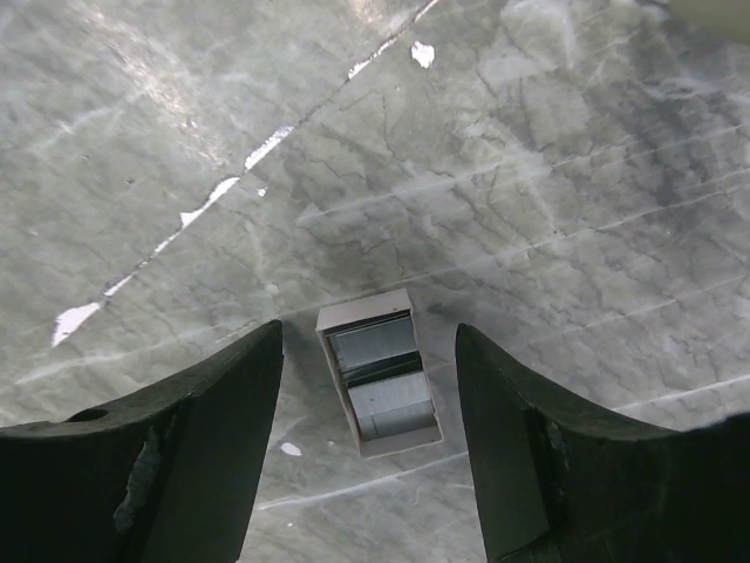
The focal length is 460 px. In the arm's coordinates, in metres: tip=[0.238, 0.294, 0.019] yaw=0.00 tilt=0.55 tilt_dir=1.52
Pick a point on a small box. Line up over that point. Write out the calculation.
Small box: pixel (368, 337)
Spot straight below the gripper: (367, 336)
Gap right in the picture ≈ 0.000 m
Gap up in the picture ≈ 0.000 m
Picture right, in the arm's axes = (cos(yaw), sin(yaw)) = (cos(0.00), sin(0.00)) = (1.000, 0.000)
Picture up, in the arm's axes = (-sin(yaw), cos(yaw)) = (0.000, 1.000)
Move = gap right × picture right + gap up × picture up = 0.000 × (1.000, 0.000) + 0.000 × (0.000, 1.000) = (0.000, 0.000) m
Goal = tip + move = (0.238, 0.294) + (0.000, 0.000) = (0.238, 0.294) m
Length of the move = √(0.000² + 0.000²) = 0.000 m
Already lined up (within 0.02 m)? 0.000 < 0.02, so yes
